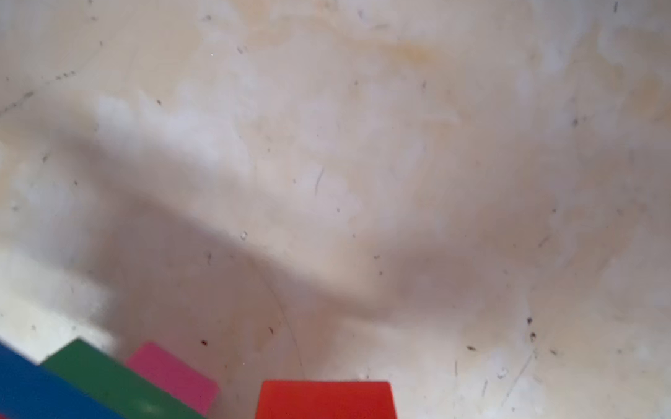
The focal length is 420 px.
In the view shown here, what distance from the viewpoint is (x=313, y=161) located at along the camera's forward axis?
5.82 inches

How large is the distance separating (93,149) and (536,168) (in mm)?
155

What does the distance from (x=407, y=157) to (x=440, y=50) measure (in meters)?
0.035

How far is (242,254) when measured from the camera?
0.488 ft

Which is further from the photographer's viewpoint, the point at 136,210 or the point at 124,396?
the point at 136,210

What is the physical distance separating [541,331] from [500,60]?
0.298 feet

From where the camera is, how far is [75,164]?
145mm

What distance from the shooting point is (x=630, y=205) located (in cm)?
15.2

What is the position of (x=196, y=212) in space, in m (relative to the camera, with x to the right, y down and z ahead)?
(-0.050, 0.001, 0.147)

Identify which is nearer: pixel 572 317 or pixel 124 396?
pixel 124 396

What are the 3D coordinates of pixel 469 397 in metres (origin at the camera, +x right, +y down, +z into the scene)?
(0.050, 0.066, 0.154)

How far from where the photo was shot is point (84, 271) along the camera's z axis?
148 mm

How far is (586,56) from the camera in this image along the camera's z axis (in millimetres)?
148

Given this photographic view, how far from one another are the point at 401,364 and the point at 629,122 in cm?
11.2

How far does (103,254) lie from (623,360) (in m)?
0.194

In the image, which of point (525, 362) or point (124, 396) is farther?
point (525, 362)

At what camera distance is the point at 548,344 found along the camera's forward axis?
15.4cm

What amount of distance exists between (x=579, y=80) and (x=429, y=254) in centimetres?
7.4

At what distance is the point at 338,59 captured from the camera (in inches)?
5.75

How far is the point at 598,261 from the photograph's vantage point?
0.501ft

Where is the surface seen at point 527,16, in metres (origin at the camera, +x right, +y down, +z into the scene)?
(0.064, -0.060, 0.147)
